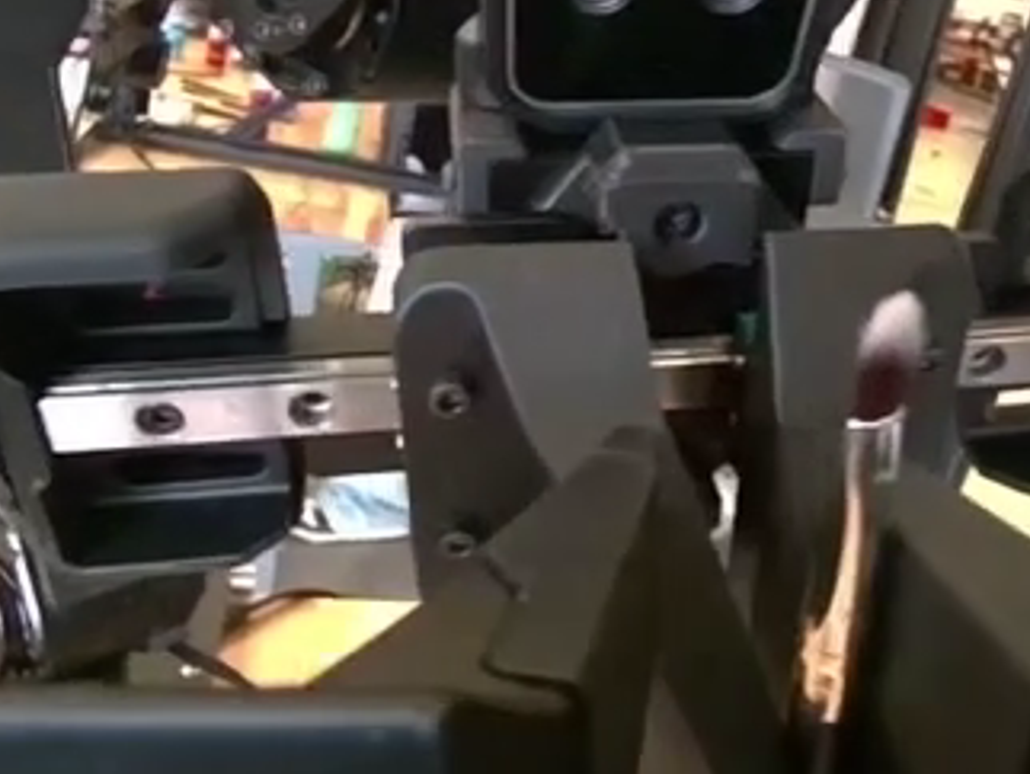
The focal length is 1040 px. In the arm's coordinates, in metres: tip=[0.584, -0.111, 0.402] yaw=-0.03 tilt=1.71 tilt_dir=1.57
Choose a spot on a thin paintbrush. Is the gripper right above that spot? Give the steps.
Thin paintbrush: at (855, 500)
Where the gripper would land: (729, 542)
Error right in the picture ≈ 0.006 m
Error up in the picture ≈ -0.021 m (as if seen from straight overhead; perspective puts the point's pixel above the landing spot)
Picture right, in the arm's axes = (cos(yaw), sin(yaw)) = (cos(-0.03), sin(-0.03)) = (1.000, -0.030)
Picture up, in the arm's axes = (-sin(yaw), cos(yaw)) = (0.030, 1.000)
Move = error right * picture right + error up * picture up = 0.006 * (1.000, -0.030) + (-0.021) * (0.030, 1.000) = (0.005, -0.021) m
Target = tip + move = (0.584, -0.111) + (0.005, -0.021) = (0.589, -0.132) m
Distance to move = sqrt(0.005^2 + (-0.021)^2) = 0.022 m
Lined up (within 0.02 m)? 0.022 >= 0.02, so no
